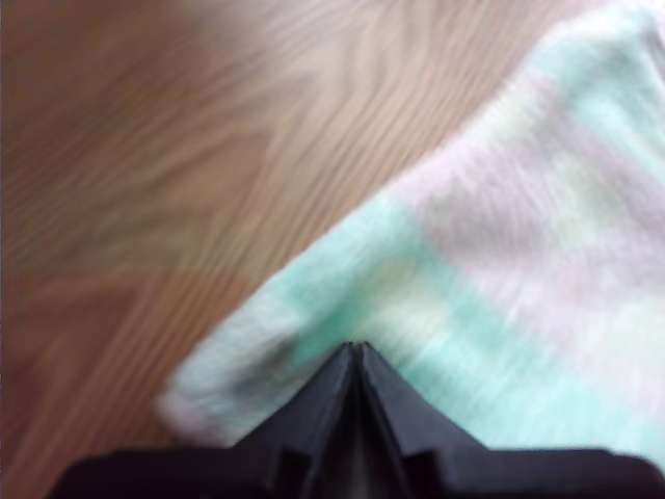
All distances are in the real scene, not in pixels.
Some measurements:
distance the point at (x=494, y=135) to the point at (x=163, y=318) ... 5.6in
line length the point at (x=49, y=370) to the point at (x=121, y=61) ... 4.5in
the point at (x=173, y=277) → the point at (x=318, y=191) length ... 2.3in
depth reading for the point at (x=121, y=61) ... 6.9in
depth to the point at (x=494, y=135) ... 7.5in
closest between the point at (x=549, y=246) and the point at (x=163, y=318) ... The point at (x=163, y=318)
